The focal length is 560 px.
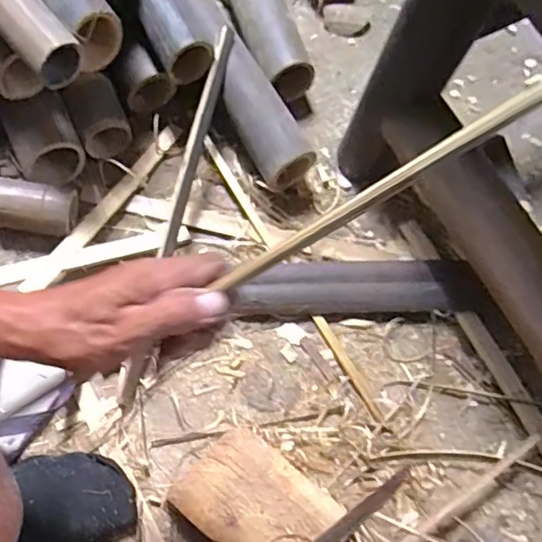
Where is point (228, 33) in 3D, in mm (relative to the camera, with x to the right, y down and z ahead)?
(-57, -272, 722)

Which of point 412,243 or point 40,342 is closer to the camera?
point 40,342

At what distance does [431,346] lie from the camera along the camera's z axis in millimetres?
688

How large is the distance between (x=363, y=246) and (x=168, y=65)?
1.022 ft

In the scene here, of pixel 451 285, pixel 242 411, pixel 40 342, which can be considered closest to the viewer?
pixel 40 342

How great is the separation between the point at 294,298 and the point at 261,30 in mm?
344

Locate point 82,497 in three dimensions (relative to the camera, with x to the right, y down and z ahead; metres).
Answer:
(-0.191, 0.231, 0.522)

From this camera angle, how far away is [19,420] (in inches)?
20.26

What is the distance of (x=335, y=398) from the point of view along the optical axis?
25.36 inches

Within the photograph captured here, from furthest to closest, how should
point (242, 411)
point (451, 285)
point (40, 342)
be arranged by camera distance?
point (451, 285) > point (242, 411) > point (40, 342)

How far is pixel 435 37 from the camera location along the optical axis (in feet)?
1.92

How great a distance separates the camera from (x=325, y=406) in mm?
642

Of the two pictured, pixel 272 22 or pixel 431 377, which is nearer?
pixel 431 377

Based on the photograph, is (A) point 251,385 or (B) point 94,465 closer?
(B) point 94,465

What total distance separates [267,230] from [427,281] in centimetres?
19.6

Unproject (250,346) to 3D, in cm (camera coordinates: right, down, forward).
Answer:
(-2.5, 9.1, 65.6)

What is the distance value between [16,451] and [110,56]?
42.7 centimetres

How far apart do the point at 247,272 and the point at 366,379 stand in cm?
38.1

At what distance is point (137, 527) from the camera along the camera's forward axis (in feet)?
1.76

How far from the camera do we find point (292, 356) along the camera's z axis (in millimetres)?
658

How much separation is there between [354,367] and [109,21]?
44.9 cm

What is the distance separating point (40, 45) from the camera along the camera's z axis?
523 millimetres

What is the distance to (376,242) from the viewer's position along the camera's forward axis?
732 mm
